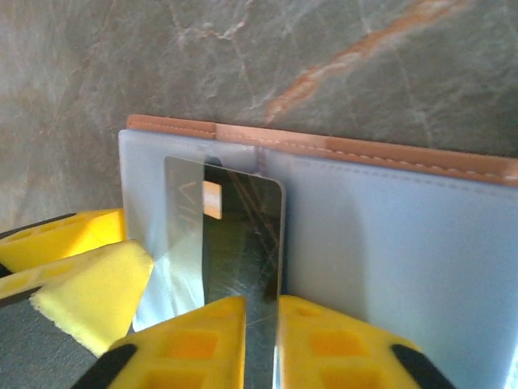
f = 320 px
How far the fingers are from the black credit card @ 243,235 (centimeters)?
About 2.3 cm.
